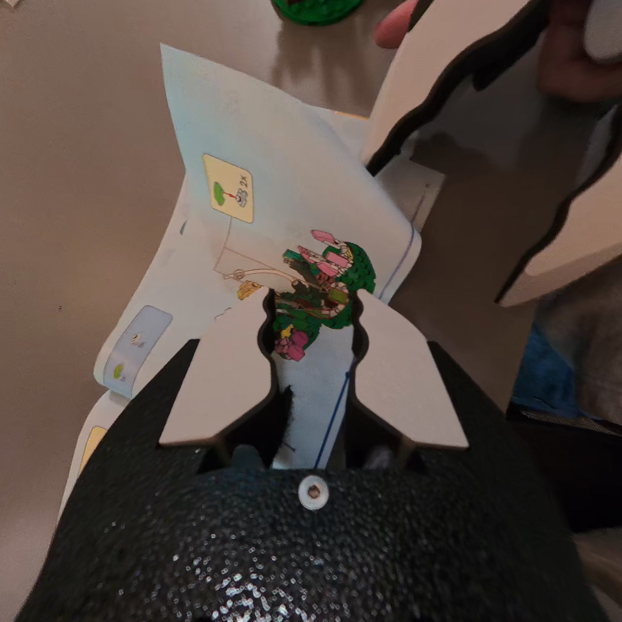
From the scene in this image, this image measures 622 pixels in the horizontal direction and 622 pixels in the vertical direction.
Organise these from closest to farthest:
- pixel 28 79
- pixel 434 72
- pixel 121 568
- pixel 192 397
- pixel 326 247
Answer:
pixel 121 568
pixel 192 397
pixel 434 72
pixel 326 247
pixel 28 79

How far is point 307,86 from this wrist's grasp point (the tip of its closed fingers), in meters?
0.125

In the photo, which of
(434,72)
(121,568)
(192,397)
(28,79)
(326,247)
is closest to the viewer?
(121,568)

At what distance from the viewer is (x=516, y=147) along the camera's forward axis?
14.6 cm

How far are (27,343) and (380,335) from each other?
0.208m

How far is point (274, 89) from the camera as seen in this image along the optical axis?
110mm

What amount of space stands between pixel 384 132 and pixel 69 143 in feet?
0.630

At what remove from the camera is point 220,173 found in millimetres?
137

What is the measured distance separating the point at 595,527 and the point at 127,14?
424 millimetres

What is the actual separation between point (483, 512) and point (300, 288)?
117 millimetres

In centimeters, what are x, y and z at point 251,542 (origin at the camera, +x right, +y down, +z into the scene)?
(-1.0, 3.8, 4.3)

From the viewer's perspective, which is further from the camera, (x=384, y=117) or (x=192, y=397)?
(x=384, y=117)

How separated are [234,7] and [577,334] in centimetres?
32.6

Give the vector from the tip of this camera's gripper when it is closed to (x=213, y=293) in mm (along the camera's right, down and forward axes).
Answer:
(-57, -1, 9)

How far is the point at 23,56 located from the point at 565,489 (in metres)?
0.435

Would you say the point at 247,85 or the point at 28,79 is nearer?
the point at 247,85

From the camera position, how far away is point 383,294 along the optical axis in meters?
0.145

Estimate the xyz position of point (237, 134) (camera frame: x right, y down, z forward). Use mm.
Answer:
(-34, -81, 120)

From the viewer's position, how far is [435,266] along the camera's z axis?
0.146 metres

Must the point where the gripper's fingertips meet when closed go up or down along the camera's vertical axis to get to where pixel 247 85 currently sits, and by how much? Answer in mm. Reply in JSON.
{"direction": "up", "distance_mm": 86}

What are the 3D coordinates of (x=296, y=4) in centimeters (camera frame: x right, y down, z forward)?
(-0.8, -18.0, 15.3)

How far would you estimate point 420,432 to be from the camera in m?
0.064

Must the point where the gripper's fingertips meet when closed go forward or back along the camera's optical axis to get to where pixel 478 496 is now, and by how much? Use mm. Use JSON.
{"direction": "back", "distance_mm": 91}

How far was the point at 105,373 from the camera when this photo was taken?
0.149 m

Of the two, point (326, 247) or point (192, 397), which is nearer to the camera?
point (192, 397)

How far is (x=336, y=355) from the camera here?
14.7 centimetres

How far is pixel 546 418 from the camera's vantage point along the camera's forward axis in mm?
221
